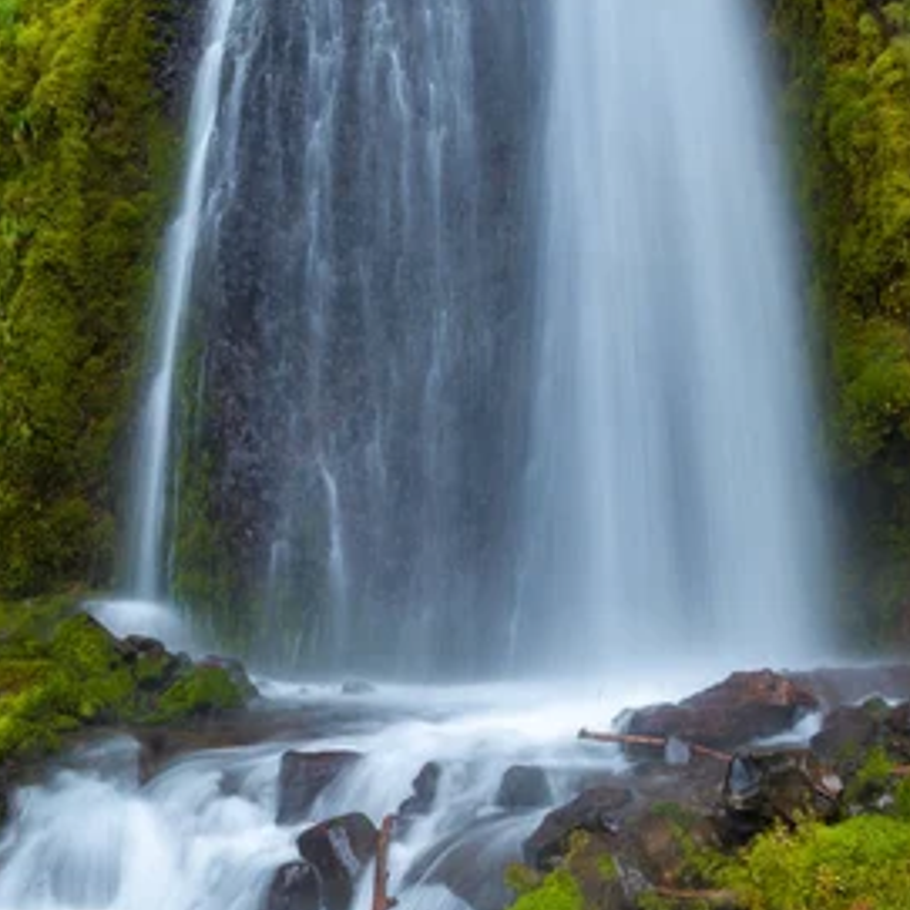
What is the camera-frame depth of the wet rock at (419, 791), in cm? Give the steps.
Opposite edges: (436, 761), (404, 821)
True size across the line of sight ≈ 35.6 cm
Apparent size = √((436 − 404)² + (821 − 761)²) = 68 px
Focal length ≈ 1230 px
Distance from the camera = focal length × true size / apparent size = 1230 × 35.6 / 68 = 643.9 cm
